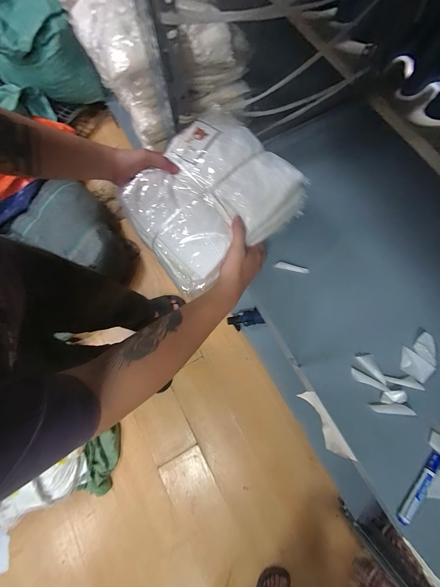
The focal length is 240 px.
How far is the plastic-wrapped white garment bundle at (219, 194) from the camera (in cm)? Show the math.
Edge pixels: (162, 266), (291, 163)
Actual span ≈ 31.4 cm
Span in pixels = √((291 - 162)² + (266 - 163)²) = 165 px
Distance = focal length · actual span / span in pixels = 240 · 31.4 / 165 = 45.7 cm
